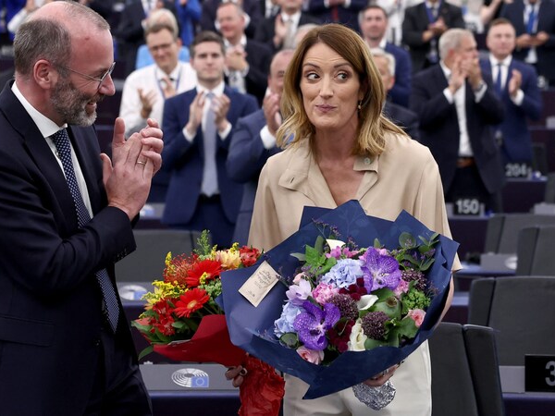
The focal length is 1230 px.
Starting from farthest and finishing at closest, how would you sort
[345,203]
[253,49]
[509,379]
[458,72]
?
[253,49], [458,72], [509,379], [345,203]

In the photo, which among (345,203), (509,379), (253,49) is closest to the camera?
(345,203)

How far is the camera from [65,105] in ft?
10.1

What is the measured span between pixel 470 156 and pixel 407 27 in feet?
14.6

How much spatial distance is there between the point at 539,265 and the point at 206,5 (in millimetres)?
7583

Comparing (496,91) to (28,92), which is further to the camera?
(496,91)

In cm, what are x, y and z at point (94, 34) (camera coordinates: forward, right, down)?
(309, -46, -44)

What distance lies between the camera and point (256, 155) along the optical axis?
6238 millimetres

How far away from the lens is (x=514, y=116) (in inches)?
424

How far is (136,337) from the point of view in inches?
201

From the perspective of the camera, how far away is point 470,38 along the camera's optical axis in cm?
955

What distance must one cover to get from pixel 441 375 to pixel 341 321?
3.86 feet

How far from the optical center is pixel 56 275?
2957 millimetres

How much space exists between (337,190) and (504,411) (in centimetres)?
106

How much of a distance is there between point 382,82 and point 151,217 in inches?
194

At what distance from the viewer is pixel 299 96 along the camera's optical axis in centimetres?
343

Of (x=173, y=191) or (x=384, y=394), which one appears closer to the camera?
(x=384, y=394)

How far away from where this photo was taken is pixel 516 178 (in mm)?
10331

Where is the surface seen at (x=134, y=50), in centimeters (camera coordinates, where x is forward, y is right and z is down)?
(1334, -155, -171)

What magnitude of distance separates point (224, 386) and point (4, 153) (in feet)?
4.68

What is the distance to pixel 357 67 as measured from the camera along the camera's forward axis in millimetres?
3314

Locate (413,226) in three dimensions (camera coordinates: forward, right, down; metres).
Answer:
(2.96, 0.32, 0.05)

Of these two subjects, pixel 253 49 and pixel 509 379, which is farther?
pixel 253 49
